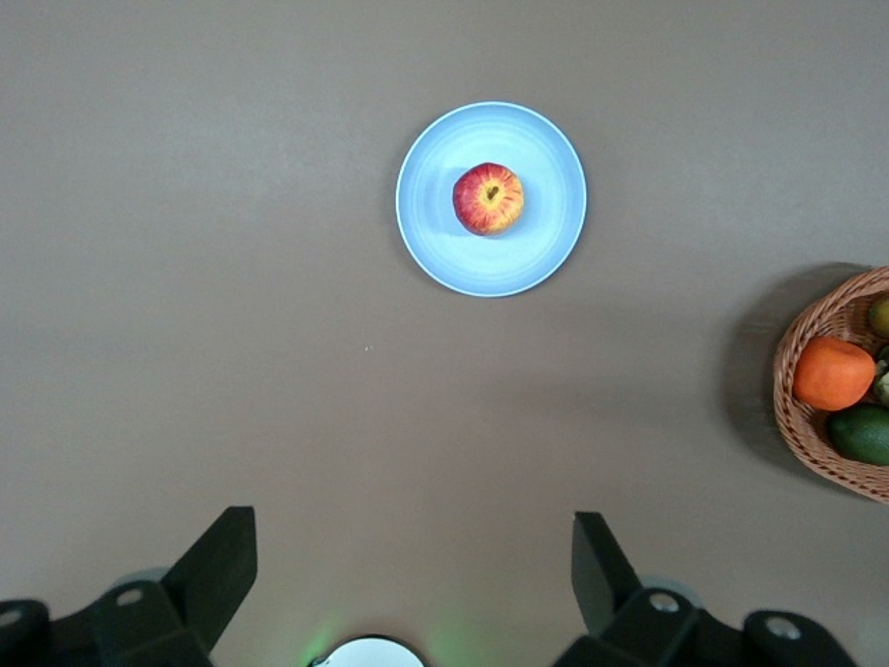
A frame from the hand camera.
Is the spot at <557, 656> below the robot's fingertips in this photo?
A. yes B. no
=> A
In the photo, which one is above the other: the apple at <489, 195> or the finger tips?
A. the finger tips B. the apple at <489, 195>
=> B
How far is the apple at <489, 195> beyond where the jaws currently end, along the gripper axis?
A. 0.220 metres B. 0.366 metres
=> B
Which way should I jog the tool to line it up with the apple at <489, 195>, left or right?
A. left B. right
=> B
